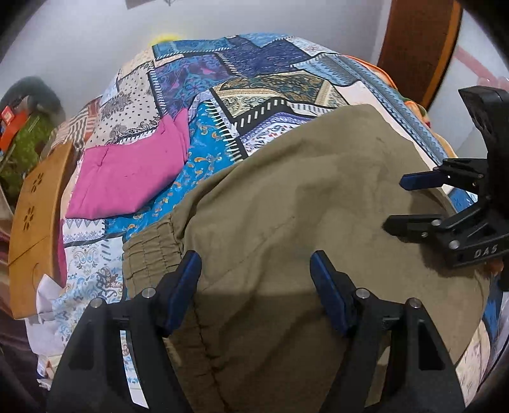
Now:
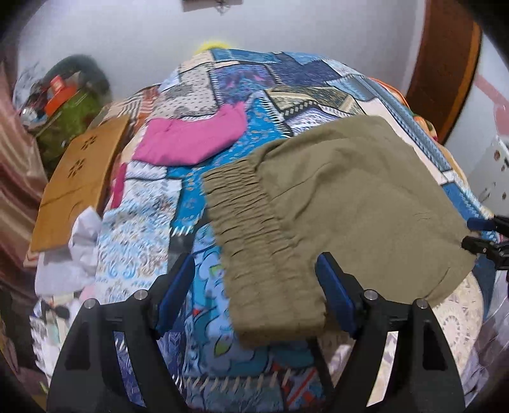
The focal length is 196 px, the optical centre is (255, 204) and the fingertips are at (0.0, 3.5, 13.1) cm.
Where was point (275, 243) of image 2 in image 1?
out of view
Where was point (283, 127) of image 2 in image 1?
[236, 148]
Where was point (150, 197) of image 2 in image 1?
[92, 270]
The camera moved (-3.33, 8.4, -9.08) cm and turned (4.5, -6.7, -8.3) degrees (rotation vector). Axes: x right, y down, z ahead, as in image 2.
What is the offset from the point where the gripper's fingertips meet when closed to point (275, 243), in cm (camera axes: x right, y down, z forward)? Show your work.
Same point in image 1: out of view, so can't triangulate
Depth by eye ~ 12.6 cm
Right of the camera = (x - centre x) * depth / focal length = (275 - 255) * 12.6 / 196 = 1.3 cm
Down from the camera = (y - centre y) * depth / focal length = (243 - 204) * 12.6 / 196 = 2.5 cm
Offset = (right, down, depth) - fingertips = (1.3, 2.5, 12.6) - (0.0, 3.5, 13.1) = (1.3, -1.0, -0.5) cm
Between the fingers? maybe
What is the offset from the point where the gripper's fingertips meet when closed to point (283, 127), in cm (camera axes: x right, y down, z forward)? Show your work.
Same point in image 1: (236, 148)
Lens distortion: too large to triangulate
Depth by eye ~ 29.7 cm
Right of the camera ~ 4.6 cm
Down from the camera ~ -12.5 cm
Offset = (right, down, depth) - fingertips = (4.6, -12.5, 29.7) - (0.0, 3.5, 13.1) = (4.6, -16.0, 16.6) cm
Between the fingers? no
